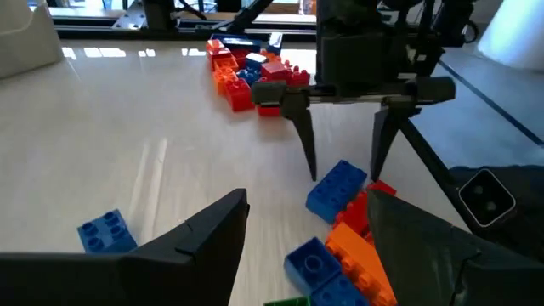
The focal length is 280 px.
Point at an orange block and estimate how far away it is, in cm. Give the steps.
Location: (223, 75)
Opposite edges: (215, 87), (231, 70)
Size in pixels = √((231 − 215)² + (87 − 70)²) = 23 px
True size ≈ 3.5 cm
Distance from the camera = focal length × true size / size in pixels = 280 × 3.5 / 23 = 42.6 cm
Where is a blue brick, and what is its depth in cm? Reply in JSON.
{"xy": [104, 235], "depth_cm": 21.3}
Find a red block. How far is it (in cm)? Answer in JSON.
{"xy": [239, 90], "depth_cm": 37.2}
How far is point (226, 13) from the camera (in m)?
0.606
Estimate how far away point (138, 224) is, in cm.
24.5
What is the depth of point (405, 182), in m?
0.304
